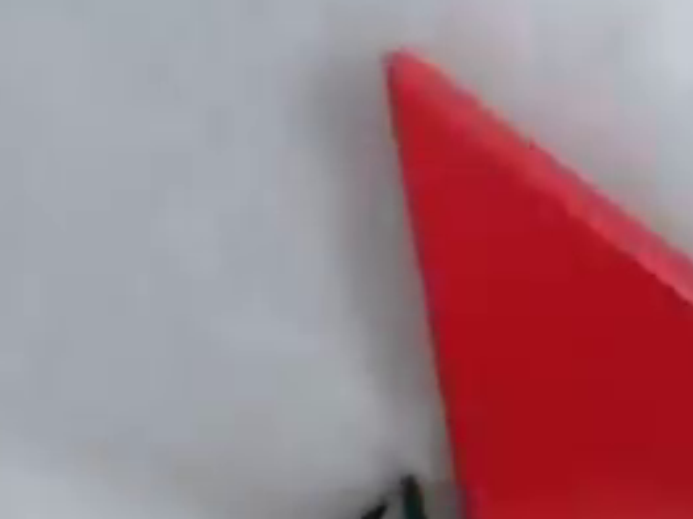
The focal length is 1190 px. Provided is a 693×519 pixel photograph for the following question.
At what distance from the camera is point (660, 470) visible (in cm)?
10.6

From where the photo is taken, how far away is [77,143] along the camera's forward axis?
0.336ft

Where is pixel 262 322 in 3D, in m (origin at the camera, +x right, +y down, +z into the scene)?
(-0.008, 0.006, 0.108)

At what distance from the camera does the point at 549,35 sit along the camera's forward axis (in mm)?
94

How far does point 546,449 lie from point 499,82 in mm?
34

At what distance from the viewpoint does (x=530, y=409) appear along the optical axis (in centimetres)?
10.5

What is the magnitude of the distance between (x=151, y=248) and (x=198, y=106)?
1.4 centimetres

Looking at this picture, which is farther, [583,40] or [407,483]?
[407,483]

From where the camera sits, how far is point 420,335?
0.351 feet

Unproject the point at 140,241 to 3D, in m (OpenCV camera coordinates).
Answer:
(-0.018, -0.002, 0.106)

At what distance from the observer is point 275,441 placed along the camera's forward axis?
11.4 cm

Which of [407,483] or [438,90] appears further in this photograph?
[407,483]

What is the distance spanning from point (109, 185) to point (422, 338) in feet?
0.10

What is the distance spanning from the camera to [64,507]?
0.12m

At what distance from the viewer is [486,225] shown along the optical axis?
0.319 feet

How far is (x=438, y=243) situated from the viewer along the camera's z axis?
0.324 feet

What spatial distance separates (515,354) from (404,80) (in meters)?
0.03

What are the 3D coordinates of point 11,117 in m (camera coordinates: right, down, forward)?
(-0.027, -0.011, 0.102)
